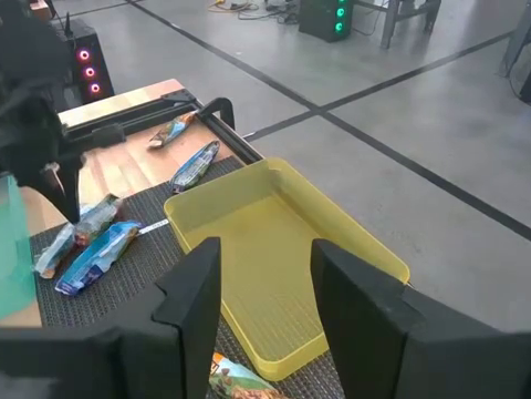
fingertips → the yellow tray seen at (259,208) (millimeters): 428
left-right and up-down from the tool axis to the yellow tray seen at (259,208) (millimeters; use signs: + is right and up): (28, -149)
